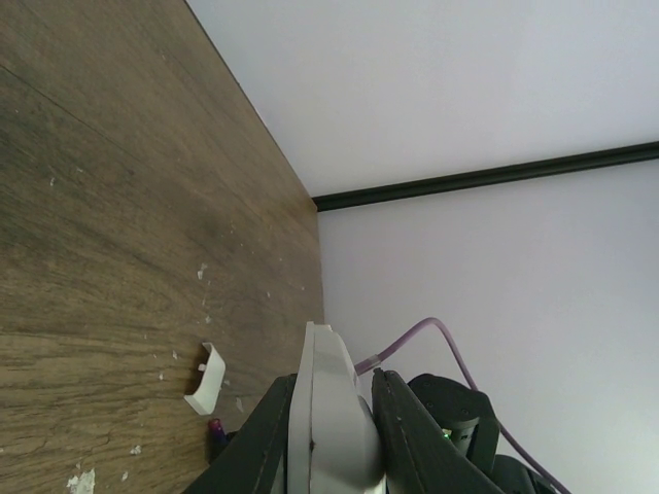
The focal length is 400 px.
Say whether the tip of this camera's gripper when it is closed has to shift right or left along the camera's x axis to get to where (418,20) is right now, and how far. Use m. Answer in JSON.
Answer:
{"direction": "right", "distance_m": 0.108}

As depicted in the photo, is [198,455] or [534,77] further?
[534,77]

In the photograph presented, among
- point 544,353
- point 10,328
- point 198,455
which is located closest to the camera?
point 10,328

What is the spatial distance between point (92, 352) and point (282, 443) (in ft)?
0.752

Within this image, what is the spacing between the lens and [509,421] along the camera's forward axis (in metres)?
0.766

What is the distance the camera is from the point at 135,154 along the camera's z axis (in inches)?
12.23

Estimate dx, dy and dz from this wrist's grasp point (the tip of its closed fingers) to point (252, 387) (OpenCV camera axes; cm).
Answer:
(-9.3, 12.1, 36.3)

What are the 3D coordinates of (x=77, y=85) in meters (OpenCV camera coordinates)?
(-0.167, -0.108, 0.261)

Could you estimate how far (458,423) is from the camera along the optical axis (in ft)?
0.961

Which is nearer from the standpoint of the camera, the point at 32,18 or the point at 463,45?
the point at 32,18

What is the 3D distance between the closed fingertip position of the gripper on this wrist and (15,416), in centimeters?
18.7

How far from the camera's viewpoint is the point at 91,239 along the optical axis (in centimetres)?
25.4

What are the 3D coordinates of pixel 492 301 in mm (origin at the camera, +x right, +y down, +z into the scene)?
(333, 106, 842)

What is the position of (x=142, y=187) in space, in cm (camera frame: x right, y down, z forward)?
(-14.9, -4.9, 31.3)

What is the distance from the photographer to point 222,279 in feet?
1.391

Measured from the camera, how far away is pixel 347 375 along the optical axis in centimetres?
8.3

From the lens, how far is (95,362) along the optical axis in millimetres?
242

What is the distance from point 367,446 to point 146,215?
0.987 feet

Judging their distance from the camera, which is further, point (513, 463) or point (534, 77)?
point (534, 77)

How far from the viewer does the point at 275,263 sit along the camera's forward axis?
597 millimetres

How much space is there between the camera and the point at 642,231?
82.6 centimetres

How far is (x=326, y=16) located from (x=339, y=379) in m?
0.527

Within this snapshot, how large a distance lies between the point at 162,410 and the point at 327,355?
25.7 cm

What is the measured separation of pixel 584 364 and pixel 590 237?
0.265 meters

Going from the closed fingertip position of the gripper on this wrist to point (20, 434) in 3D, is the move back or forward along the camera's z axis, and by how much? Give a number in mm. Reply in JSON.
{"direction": "forward", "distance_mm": 97}

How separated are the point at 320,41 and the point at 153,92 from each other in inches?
10.84

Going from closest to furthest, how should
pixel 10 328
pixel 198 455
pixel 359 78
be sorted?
pixel 10 328 < pixel 198 455 < pixel 359 78
